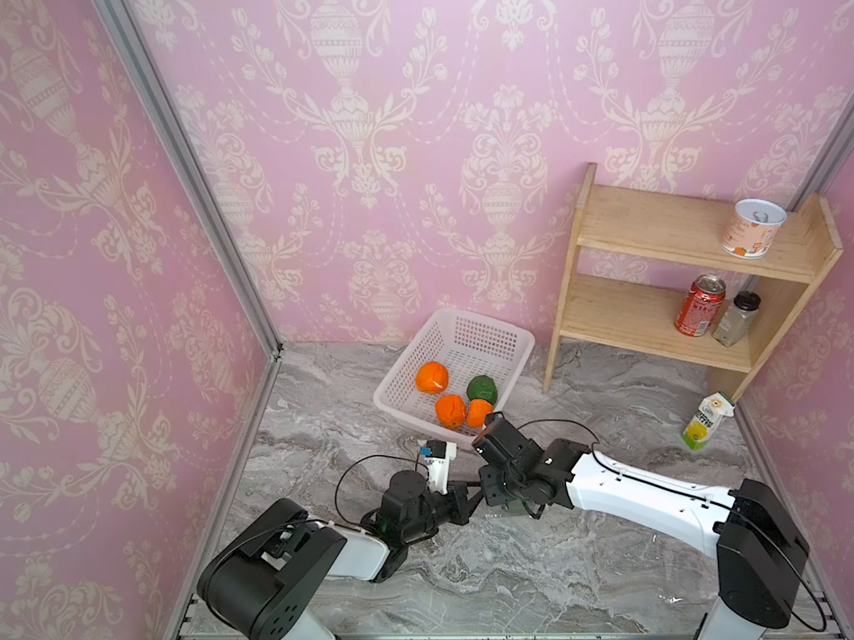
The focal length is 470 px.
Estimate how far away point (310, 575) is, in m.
0.471
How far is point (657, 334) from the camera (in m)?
0.956
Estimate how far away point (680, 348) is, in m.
0.931
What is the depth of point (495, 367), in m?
1.171
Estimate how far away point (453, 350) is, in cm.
120.6
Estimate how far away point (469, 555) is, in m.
0.886
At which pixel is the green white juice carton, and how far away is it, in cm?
(713, 410), 93.5 cm
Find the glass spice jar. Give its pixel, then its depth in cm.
(731, 329), 89.8 cm
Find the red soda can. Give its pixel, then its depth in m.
(696, 313), 0.898 m
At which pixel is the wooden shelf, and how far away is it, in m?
(701, 320), 0.904 m
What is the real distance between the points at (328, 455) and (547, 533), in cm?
49.5
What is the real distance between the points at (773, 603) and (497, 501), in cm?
39.8
